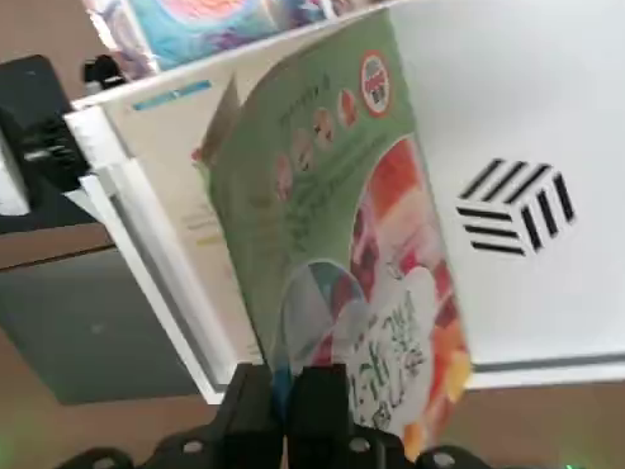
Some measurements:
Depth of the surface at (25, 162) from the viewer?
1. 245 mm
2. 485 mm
2.
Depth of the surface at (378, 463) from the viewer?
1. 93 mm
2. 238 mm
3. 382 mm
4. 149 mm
1.
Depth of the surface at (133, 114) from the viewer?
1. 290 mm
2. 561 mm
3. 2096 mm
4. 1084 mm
1.
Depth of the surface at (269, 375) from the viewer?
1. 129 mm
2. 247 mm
1.
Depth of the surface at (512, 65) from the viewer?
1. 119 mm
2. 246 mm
2.
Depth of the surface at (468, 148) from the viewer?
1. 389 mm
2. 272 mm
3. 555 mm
2.
